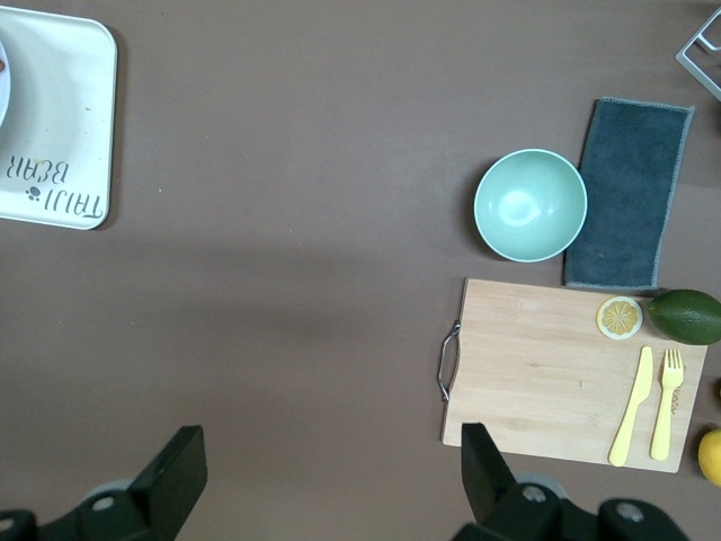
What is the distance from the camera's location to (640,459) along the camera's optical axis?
598 millimetres

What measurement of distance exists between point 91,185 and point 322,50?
0.356 metres

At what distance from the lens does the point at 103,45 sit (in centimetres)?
55.6

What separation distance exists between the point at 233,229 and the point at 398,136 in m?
0.250

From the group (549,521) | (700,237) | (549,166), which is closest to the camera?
(549,521)

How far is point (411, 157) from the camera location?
56.4cm

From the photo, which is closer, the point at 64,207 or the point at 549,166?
the point at 549,166

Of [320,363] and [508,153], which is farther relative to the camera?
[320,363]

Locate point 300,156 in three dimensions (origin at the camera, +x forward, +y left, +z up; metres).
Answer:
(0.569, 0.082, 0.152)

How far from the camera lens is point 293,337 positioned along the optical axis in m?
0.604

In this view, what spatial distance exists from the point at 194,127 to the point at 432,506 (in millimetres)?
625

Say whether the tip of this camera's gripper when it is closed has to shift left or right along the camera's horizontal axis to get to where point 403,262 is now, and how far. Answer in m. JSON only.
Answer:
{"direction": "right", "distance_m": 0.065}

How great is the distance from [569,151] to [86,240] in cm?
65.7

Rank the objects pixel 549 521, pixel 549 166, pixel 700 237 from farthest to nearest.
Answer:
pixel 700 237, pixel 549 166, pixel 549 521

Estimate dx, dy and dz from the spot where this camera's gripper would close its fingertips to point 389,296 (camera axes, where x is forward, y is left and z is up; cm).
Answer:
(42.7, -4.6, 2.6)

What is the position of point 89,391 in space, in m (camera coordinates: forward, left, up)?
(0.629, 0.398, -0.174)

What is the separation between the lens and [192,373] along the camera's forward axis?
2.028ft

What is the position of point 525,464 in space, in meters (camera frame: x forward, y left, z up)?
(0.610, -0.229, -0.271)

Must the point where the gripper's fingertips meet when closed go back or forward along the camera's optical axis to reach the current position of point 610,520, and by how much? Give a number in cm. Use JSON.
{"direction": "back", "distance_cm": 7.0}

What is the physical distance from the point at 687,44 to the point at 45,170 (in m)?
0.840

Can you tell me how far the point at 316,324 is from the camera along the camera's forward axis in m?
0.600

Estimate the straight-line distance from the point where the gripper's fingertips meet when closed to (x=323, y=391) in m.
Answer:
0.465

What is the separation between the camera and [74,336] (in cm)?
61.7

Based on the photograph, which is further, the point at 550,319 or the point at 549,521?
the point at 550,319

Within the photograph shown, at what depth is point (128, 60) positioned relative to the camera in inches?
22.07

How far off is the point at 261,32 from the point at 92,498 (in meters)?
0.575

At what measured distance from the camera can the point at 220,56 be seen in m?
0.555
